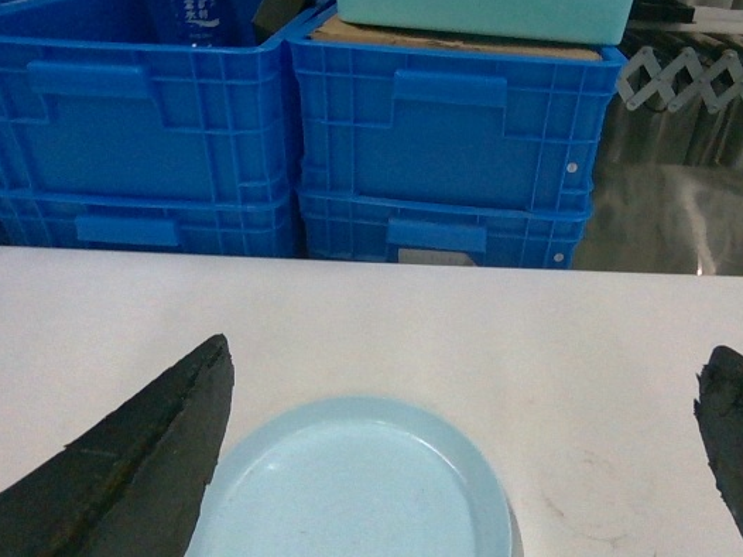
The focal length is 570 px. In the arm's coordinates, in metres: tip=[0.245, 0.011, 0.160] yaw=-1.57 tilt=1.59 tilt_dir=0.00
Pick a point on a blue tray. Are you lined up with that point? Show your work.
Blue tray: at (352, 491)
Going straight down, the gripper lands: below the image
Gap right in the image ≈ -0.043 m
Gap up in the image ≈ 0.154 m
Image right, in the arm's axes = (cos(yaw), sin(yaw)) = (cos(-1.57), sin(-1.57)) = (0.001, -1.000)
Image up, in the arm's axes = (-sin(yaw), cos(yaw)) = (1.000, 0.001)
Move = gap right * image right + gap up * image up = -0.043 * (0.001, -1.000) + 0.154 * (1.000, 0.001) = (0.154, 0.043) m
Goal = tip + move = (0.245, 0.011) + (0.154, 0.043) = (0.399, 0.054) m
Distance to move = sqrt(0.154^2 + 0.043^2) = 0.160 m
Lined up (within 0.02 m)? 0.160 >= 0.02, so no
